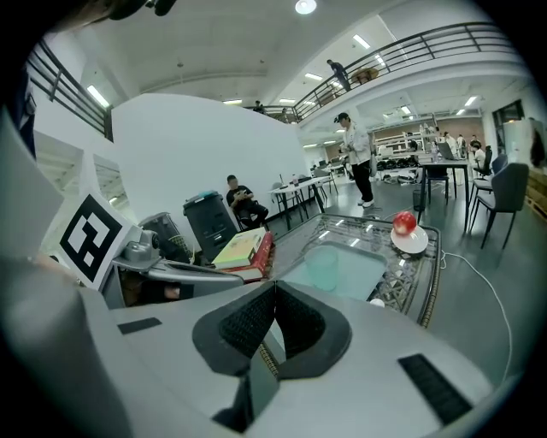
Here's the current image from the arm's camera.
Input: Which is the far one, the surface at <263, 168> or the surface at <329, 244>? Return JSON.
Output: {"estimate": "surface at <263, 168>"}
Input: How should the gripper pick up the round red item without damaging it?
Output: Grip it gently around its sides.
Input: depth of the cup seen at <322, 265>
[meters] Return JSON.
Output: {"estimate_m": 0.27}
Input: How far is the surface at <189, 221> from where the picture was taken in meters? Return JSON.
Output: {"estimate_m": 1.62}
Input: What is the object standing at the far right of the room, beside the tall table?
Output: It is a dark chair with thin legs.
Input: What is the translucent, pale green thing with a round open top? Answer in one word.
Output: Cup
